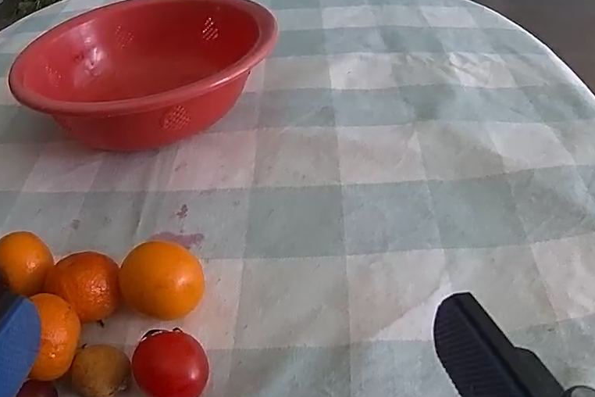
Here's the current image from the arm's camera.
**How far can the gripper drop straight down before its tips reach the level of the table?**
3.4 inches

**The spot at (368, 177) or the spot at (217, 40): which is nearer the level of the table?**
the spot at (368, 177)

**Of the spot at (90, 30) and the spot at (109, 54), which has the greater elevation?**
the spot at (90, 30)

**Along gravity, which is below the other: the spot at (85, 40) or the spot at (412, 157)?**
the spot at (412, 157)

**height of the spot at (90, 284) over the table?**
1.0 inches

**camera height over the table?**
7.8 inches

